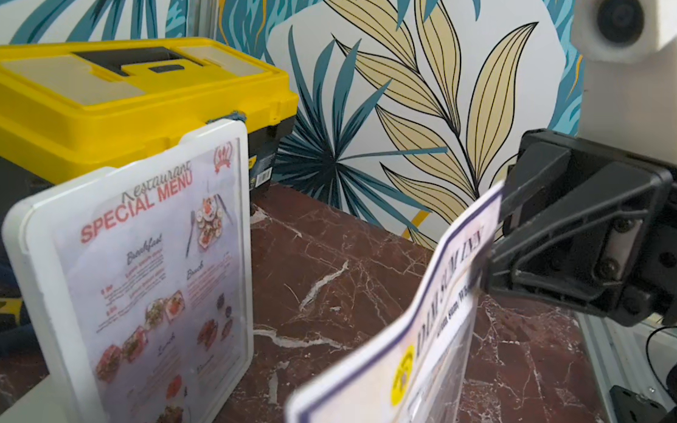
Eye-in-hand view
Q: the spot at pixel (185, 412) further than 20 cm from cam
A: yes
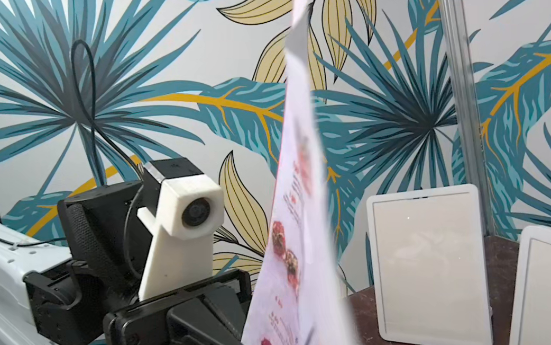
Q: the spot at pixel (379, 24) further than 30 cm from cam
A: yes
